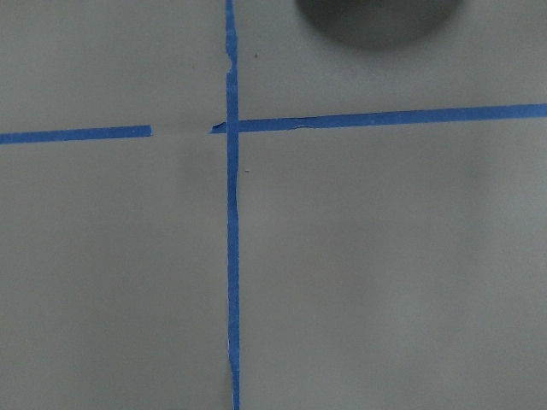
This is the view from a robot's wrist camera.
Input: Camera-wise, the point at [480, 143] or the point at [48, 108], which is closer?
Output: The point at [480, 143]
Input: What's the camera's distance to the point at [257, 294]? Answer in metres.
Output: Approx. 0.325 m
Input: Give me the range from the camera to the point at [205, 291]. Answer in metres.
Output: Approx. 0.333 m
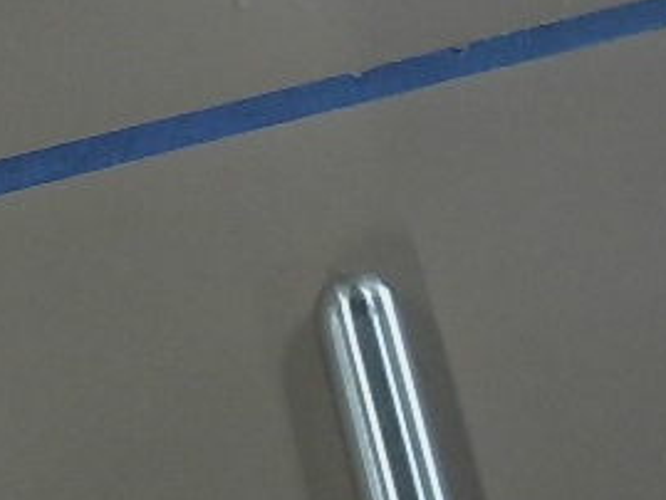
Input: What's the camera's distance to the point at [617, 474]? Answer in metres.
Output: Approx. 0.341 m
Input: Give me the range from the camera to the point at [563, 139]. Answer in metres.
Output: Approx. 0.348 m
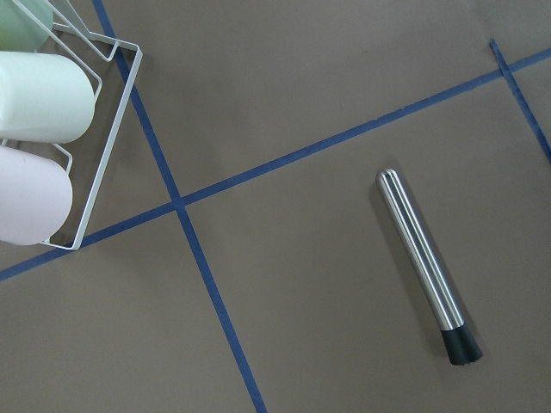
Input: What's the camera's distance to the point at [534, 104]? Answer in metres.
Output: Approx. 0.457 m
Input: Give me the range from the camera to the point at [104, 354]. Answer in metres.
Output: Approx. 0.399 m
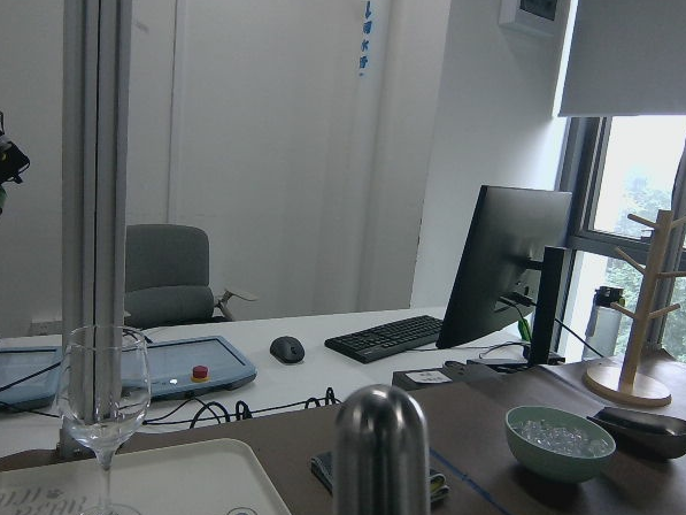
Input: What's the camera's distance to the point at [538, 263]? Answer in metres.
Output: Approx. 1.167 m
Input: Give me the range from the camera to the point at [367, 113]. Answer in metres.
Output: Approx. 2.706 m
